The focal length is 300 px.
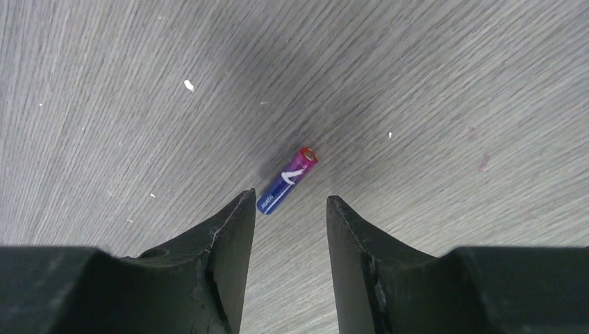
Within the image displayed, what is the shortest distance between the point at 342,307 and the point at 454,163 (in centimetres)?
8.2

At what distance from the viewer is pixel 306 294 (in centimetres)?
20.5

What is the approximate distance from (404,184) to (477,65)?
6.0 cm

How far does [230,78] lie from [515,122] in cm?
12.2

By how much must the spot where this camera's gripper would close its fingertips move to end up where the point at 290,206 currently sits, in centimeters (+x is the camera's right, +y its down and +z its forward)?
(0.0, 0.5, 1.9)

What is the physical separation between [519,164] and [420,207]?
4.6 cm

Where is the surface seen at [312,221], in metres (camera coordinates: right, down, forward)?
(0.009, 0.030, 0.171)

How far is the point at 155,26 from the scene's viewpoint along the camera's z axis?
132 mm

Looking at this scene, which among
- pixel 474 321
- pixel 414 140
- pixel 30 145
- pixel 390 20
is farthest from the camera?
pixel 30 145

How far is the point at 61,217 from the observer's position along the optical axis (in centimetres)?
21.9

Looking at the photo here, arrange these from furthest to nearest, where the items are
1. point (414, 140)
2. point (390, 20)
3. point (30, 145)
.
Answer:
point (30, 145)
point (414, 140)
point (390, 20)

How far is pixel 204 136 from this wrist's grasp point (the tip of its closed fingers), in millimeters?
56

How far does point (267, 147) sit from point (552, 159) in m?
0.126

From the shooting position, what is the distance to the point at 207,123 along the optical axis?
152 millimetres

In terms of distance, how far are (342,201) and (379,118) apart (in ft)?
0.131

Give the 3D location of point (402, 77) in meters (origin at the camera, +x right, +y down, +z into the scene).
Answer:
(0.043, -0.037, 0.122)

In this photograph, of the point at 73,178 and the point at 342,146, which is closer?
the point at 342,146

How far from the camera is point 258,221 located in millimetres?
179

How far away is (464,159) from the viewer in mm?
134

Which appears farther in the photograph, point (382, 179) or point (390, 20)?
point (382, 179)

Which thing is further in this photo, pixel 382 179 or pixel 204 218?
pixel 204 218

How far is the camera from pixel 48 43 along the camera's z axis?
0.485 ft

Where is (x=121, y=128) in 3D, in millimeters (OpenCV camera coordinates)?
(-97, -22, 165)

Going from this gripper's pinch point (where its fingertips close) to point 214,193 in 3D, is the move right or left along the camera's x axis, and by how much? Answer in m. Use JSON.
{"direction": "left", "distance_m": 0.045}

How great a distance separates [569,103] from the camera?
11.4cm

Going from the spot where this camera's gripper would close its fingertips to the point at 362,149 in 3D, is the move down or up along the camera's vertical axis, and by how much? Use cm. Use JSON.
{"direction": "up", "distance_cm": 2.5}

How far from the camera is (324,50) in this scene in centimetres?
12.3
